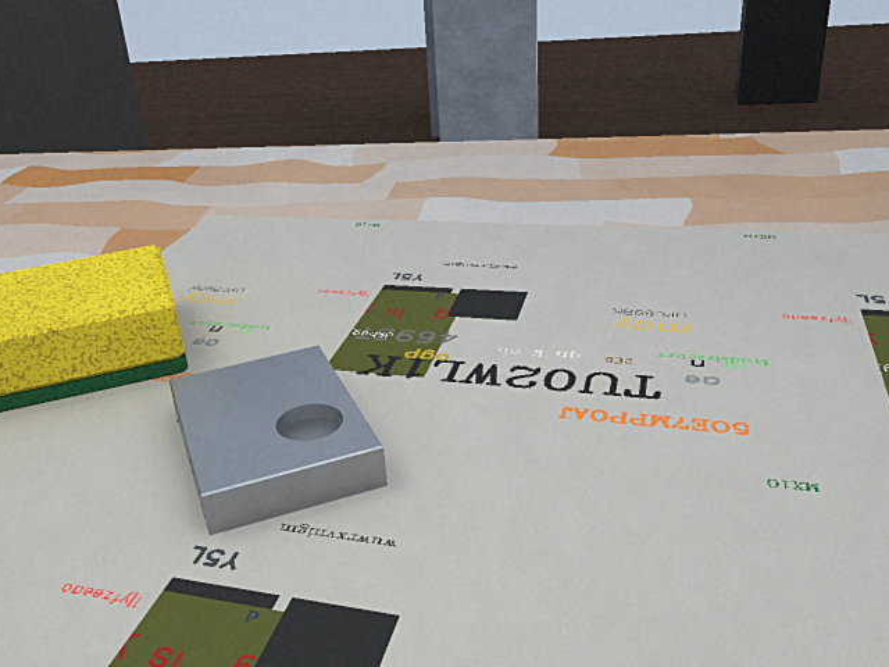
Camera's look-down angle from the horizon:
27 deg
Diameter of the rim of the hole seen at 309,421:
2 centimetres
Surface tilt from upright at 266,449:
90 deg
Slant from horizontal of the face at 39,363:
90 deg
